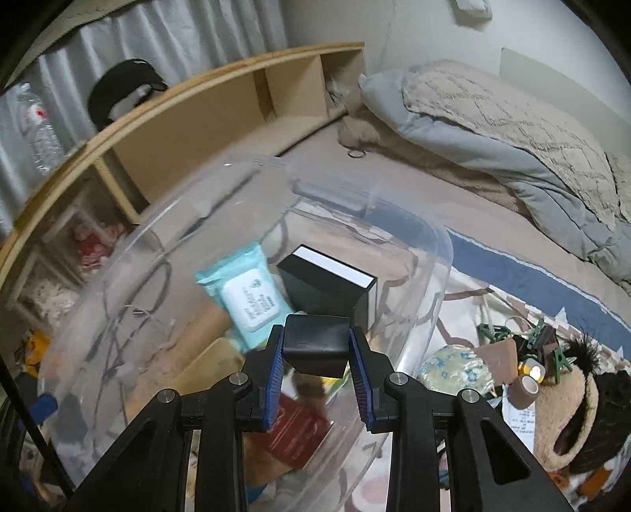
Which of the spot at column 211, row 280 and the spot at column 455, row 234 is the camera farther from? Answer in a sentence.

The spot at column 455, row 234 is the more distant one.

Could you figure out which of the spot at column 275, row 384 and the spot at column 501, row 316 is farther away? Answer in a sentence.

My answer is the spot at column 501, row 316.

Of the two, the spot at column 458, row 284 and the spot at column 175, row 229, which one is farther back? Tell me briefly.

Looks like the spot at column 458, row 284.

